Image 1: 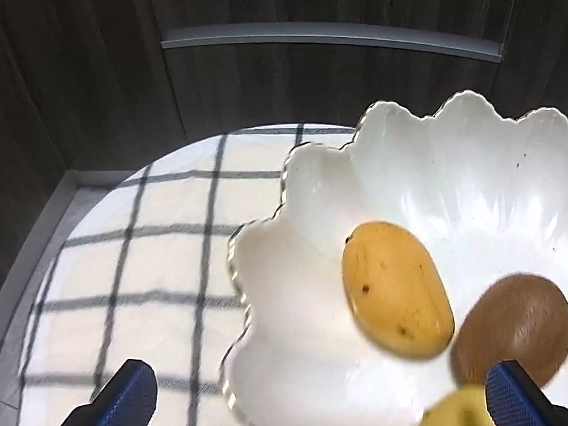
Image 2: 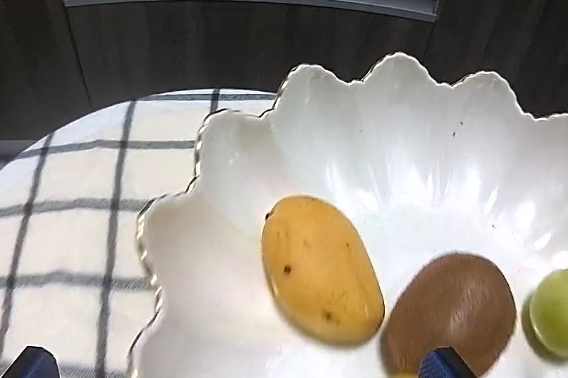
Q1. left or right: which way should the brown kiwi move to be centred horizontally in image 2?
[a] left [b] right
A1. a

